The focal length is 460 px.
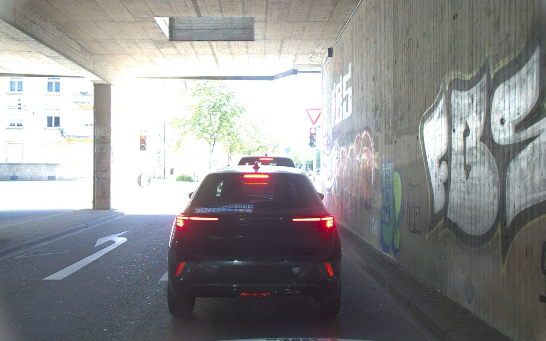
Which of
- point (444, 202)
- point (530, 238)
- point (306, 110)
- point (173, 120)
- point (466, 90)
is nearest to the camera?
point (530, 238)

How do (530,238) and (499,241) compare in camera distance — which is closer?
(530,238)

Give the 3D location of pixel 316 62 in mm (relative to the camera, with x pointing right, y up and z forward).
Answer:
(1298, 3360, 15433)

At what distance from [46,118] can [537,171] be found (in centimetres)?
5061

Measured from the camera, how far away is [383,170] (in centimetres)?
817

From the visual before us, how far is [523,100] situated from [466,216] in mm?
1500

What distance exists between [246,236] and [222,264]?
37 centimetres

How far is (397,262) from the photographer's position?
7134 millimetres

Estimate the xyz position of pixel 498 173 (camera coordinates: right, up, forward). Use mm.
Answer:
(2060, -55, 4290)

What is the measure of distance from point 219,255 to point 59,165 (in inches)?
1884

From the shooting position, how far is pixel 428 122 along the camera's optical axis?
5991 mm

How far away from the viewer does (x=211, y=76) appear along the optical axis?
17.6 meters

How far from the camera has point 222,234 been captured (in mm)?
4342

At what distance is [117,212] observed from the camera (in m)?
14.6

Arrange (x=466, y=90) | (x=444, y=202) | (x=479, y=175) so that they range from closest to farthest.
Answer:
1. (x=479, y=175)
2. (x=466, y=90)
3. (x=444, y=202)

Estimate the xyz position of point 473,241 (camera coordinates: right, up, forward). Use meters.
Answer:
(2.03, -0.73, 4.75)

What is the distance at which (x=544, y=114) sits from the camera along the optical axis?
3594 millimetres

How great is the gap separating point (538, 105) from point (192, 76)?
48.8 ft

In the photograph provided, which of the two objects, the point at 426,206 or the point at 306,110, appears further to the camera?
the point at 306,110

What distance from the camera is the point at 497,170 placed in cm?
432

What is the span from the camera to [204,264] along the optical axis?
4338mm

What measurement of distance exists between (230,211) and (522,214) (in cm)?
257

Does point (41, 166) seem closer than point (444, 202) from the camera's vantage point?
No
